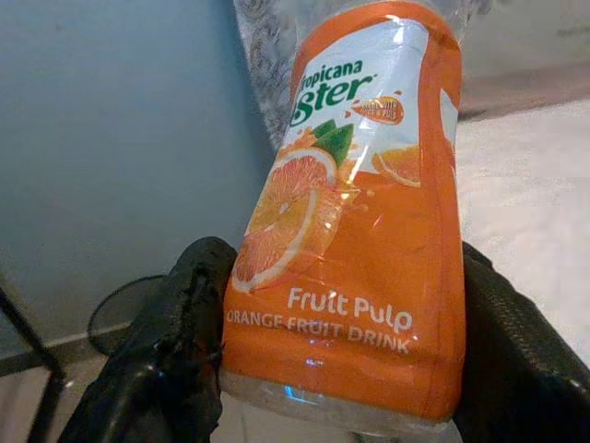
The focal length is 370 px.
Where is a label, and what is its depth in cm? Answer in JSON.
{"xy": [345, 308], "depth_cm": 6.3}
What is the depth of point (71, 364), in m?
1.011
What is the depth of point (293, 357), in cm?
6.3
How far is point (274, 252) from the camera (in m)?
0.073
